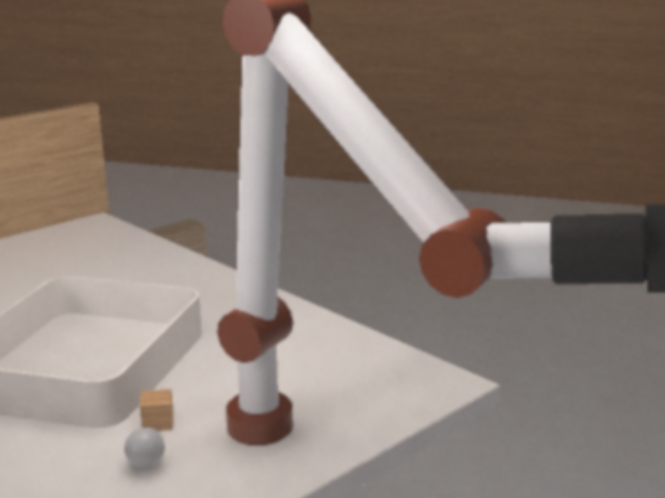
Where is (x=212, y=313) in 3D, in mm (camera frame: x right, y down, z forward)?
(-175, 95, 1409)

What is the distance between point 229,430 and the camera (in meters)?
1.087

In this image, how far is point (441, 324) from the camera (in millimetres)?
2828

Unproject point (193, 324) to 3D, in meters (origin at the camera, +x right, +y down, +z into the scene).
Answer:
(-0.189, 0.103, 1.306)

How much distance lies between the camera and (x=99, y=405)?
43.62 inches

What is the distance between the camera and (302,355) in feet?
4.208

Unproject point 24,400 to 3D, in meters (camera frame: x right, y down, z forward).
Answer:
(-0.361, 0.177, 1.132)

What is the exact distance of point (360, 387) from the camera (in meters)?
1.198

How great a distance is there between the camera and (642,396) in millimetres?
2416

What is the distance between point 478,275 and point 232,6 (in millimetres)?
356

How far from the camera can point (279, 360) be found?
1.269 meters

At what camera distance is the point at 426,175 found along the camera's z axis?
0.812 m

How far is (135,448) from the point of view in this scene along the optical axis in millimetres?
1018
